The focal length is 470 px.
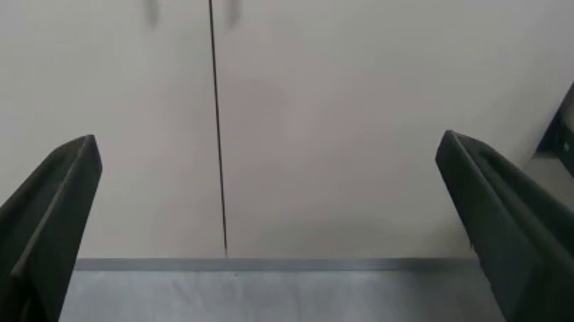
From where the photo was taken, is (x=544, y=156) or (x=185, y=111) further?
(x=544, y=156)

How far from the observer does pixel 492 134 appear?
59.0 cm

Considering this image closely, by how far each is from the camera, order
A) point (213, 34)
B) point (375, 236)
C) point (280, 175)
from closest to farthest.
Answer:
point (213, 34) → point (280, 175) → point (375, 236)

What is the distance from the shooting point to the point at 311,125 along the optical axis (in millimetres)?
554

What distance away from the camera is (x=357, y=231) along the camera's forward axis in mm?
704

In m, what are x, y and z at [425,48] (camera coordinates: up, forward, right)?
(0.116, 0.499, 0.141)

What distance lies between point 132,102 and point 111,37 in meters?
0.081

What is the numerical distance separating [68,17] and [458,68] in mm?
407

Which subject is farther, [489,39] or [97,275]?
[97,275]

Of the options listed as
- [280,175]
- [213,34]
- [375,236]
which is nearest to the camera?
[213,34]

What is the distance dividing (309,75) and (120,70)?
7.96 inches

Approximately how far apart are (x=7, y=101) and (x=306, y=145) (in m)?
0.351

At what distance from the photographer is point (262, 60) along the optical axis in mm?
487

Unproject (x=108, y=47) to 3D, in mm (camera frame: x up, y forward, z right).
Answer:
(117, 459, -184)

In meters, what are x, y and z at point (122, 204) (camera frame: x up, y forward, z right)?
(-0.061, 0.620, -0.229)

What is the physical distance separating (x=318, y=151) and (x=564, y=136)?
0.303 metres

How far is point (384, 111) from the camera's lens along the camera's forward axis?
1.804 ft

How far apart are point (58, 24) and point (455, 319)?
2.348 feet

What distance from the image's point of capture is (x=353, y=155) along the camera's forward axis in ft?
1.948

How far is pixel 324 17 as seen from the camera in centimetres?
46.3

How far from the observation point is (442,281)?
2.693 ft

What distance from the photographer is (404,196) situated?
0.656 meters

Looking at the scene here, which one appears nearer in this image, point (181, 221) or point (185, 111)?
point (185, 111)
